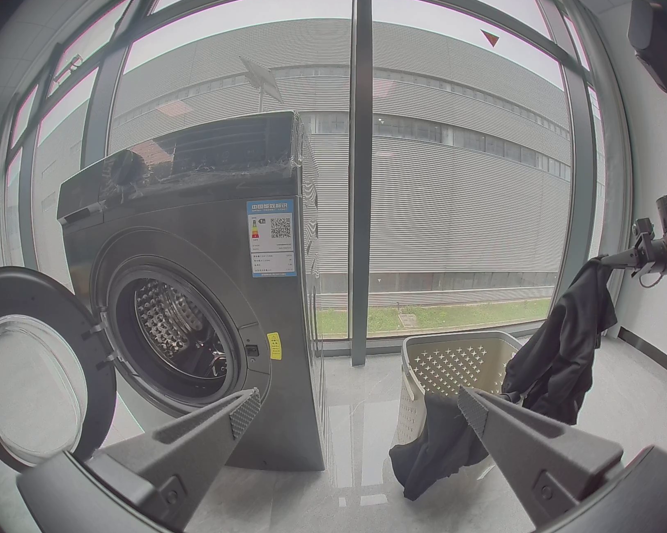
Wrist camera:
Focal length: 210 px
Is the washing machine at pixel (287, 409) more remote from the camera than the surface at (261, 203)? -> yes
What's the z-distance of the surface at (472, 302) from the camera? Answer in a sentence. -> Looking through the camera, the surface at (472, 302) is about 101.8 centimeters away.
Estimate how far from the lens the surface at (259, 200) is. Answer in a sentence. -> From the lens, the surface at (259, 200) is about 28.4 centimeters away.
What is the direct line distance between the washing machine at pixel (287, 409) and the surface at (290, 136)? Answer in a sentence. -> distance from the washing machine at pixel (287, 409) to the surface at (290, 136) is roughly 48.0 centimeters
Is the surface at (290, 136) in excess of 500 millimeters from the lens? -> no
